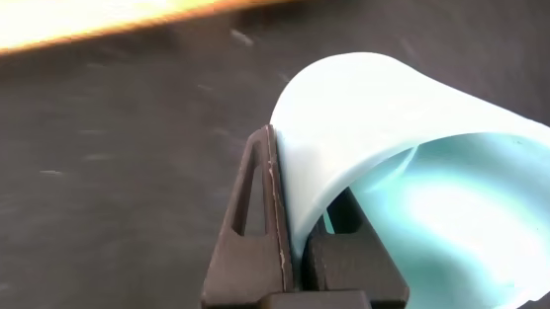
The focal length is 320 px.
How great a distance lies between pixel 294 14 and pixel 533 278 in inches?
9.63

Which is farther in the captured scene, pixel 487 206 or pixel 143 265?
pixel 143 265

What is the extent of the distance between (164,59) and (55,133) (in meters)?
0.103

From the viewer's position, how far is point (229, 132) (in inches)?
10.81

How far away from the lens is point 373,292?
0.221 ft

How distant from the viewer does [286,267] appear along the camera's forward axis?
2.82 inches

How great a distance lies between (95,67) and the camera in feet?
0.783

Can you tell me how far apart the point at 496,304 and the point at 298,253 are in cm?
7.8

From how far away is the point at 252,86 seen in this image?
27.5cm

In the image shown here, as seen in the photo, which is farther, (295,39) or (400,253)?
(295,39)

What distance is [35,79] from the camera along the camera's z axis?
0.228 meters

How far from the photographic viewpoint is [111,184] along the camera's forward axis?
252mm

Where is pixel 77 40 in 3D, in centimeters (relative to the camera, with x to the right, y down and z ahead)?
(-15.1, -8.7, 23.3)

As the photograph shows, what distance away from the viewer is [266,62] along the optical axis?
0.276 meters

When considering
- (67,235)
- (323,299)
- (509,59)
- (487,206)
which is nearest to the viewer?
(323,299)

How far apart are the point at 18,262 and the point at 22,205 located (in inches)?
1.79

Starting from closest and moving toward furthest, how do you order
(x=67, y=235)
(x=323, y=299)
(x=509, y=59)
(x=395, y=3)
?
(x=323, y=299), (x=67, y=235), (x=395, y=3), (x=509, y=59)

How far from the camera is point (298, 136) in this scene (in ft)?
0.328

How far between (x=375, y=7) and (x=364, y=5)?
0.011 m

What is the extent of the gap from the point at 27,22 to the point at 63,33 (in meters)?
0.024

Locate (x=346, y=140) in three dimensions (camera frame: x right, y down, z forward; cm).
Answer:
(1.8, -0.3, 8.1)

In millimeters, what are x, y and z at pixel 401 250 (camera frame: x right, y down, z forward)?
(51, 39, 134)

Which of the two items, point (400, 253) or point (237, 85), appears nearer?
point (400, 253)
